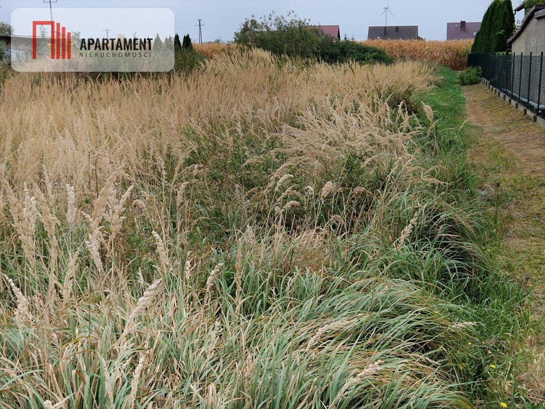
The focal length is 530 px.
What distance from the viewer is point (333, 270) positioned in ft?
10.7

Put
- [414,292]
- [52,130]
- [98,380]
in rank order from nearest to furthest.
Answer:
[98,380] → [414,292] → [52,130]

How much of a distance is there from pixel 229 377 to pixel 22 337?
0.83 metres

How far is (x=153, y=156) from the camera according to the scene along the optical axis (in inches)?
211

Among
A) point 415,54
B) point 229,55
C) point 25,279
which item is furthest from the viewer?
point 415,54

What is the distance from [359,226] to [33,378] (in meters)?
2.64

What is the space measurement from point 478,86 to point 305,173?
2048 cm

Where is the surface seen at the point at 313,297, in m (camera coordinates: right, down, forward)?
(0.21, 0.48, 2.69)

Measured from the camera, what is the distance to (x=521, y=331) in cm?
307

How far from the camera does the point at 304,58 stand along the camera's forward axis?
17125mm

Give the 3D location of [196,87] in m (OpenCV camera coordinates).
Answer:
(-1.29, -2.00, 8.94)

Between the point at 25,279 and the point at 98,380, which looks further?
the point at 25,279

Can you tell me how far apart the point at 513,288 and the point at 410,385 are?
1693mm

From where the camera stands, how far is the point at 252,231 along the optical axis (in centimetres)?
329

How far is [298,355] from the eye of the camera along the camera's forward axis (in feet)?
6.79

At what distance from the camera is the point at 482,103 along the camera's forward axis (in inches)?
623

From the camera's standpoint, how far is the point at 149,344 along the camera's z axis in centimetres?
221

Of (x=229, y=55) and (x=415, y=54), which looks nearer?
(x=229, y=55)

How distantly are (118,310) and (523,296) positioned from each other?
104 inches

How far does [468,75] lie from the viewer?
79.5 feet

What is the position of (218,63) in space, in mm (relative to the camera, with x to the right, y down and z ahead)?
(-1345, -3519, 13086)

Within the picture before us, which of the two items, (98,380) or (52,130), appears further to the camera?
(52,130)

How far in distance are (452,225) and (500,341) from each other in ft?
4.48
